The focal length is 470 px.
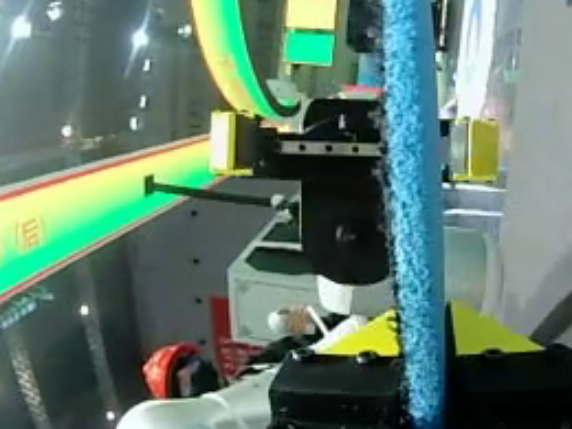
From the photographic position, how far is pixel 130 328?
761.7 cm

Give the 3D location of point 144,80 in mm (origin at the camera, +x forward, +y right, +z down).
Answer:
(7127, -2384, -2012)

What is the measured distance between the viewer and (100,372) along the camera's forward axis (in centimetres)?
693.5

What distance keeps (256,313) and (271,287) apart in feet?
1.489

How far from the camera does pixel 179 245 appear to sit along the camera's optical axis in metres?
7.919

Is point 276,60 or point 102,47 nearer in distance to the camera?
point 102,47

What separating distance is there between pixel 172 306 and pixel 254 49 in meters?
4.645

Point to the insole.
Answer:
(405, 135)

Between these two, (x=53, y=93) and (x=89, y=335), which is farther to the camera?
(x=89, y=335)

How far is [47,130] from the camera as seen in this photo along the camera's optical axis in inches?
223.94

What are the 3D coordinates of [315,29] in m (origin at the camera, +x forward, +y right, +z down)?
(7.409, 0.404, -3.066)

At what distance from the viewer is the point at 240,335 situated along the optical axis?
19.009 ft

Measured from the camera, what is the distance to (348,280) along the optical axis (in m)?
0.279

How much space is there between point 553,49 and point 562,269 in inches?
13.75

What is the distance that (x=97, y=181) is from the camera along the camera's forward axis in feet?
21.671

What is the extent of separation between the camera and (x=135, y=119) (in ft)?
23.562

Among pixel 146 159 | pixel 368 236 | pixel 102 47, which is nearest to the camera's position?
pixel 368 236

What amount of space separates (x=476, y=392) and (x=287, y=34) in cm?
806.7
